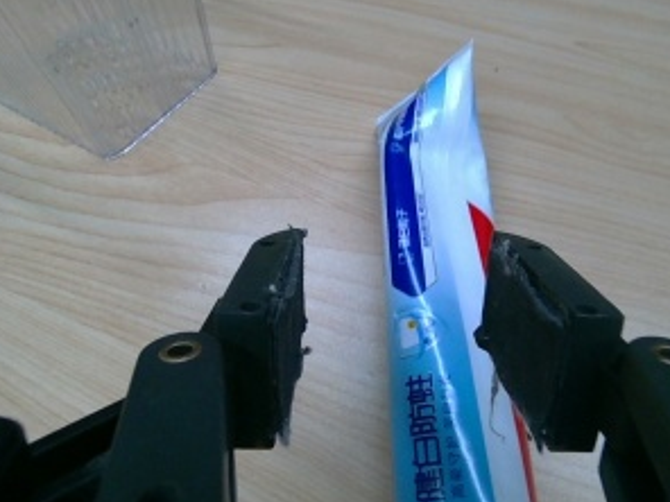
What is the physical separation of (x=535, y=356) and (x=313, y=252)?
0.128 m

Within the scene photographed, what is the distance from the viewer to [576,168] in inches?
8.57

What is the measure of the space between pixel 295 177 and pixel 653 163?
0.163 m

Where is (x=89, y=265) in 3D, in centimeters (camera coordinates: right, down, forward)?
(-10.0, 0.6, 20.3)

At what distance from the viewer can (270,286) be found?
0.267 ft

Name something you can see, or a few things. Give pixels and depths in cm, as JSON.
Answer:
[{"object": "tube", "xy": [431, 277], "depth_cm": 15.0}]

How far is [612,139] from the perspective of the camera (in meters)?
0.226

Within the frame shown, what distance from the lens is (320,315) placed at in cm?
18.5

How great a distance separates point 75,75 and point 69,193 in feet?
0.176

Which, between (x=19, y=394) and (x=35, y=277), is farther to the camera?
(x=35, y=277)

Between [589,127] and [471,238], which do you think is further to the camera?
[589,127]

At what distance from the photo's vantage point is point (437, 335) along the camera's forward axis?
0.139 metres

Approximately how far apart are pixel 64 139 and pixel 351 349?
179mm

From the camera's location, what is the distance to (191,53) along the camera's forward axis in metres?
0.243

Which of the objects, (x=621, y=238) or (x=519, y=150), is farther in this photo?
(x=519, y=150)

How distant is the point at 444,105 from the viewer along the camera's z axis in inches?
7.39

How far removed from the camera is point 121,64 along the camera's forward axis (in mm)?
212

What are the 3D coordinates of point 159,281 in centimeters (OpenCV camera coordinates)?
(-6.9, 1.2, 19.7)
